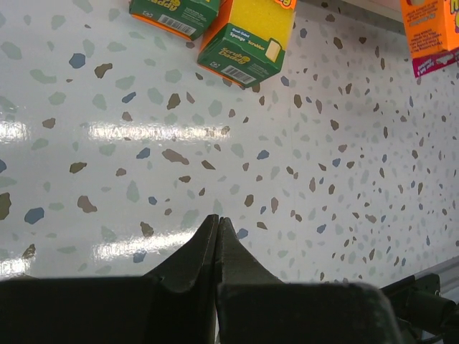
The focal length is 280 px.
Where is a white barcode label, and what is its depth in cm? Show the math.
Position in the image: (177, 25)
Edge pixels: (160, 18), (193, 32)
Size in the image = √((193 − 160)² + (32 − 18)²) = 36 px
Actual size ≈ 3.5 cm
Depth = focal length × actual size / size in the image = 280 × 3.5 / 36 = 27.2 cm
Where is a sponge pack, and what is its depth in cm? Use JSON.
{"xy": [246, 41], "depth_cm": 26.6}
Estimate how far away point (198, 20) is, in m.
0.265
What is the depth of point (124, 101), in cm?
27.7
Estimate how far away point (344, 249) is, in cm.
43.1
